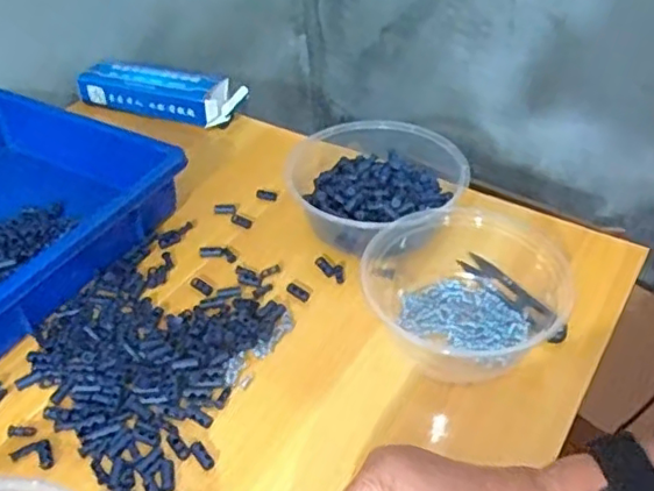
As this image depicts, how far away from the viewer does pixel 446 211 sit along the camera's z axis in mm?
485

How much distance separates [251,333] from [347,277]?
0.093m

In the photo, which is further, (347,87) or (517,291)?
(347,87)

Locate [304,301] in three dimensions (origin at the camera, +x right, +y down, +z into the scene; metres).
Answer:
(-0.017, 0.043, 0.515)

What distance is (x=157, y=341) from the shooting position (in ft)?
1.577

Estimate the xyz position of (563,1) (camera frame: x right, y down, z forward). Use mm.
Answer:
(299, -308, 858)

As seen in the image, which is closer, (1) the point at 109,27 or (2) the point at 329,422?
(2) the point at 329,422

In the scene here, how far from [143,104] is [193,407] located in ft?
1.291

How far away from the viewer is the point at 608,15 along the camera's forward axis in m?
0.842

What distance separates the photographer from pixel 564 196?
1.031 meters

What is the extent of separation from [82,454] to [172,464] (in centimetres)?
5.9

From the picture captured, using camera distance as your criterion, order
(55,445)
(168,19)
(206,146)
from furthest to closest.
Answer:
(168,19) → (206,146) → (55,445)

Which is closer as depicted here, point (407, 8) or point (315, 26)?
point (407, 8)

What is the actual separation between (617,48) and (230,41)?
0.515m

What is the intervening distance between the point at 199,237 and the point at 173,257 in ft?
0.095

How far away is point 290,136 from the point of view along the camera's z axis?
698 mm

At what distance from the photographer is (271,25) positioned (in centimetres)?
102.6

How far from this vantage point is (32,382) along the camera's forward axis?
1.520ft

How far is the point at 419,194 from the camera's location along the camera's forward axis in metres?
0.548

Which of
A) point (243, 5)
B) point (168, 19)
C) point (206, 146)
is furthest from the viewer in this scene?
point (243, 5)

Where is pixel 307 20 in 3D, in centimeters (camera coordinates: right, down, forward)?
(-3.0, -35.7, 107.9)

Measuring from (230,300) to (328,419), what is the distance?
123 mm

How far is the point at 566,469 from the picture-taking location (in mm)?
299
